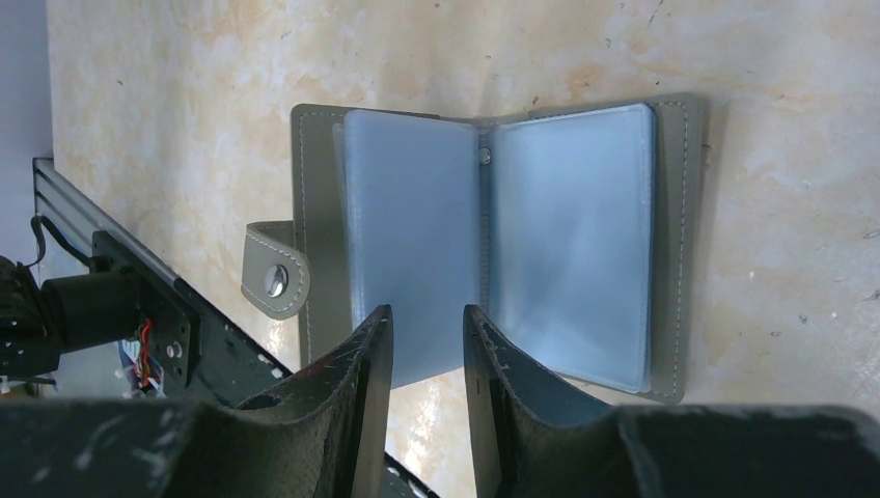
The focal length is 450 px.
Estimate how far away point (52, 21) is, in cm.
46.1
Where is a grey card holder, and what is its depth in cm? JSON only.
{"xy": [557, 303], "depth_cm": 16.7}
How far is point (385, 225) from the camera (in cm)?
15.6
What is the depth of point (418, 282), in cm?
16.6
